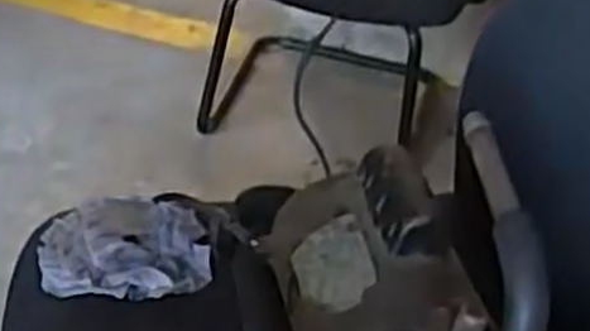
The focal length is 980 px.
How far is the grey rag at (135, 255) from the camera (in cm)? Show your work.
Edges: (37, 249), (211, 249)
Physical span ~ 15.8 cm
Span in pixels = 211 - 37 = 174 px
Depth = focal length * physical span / span in pixels = 980 * 15.8 / 174 = 89.0 cm
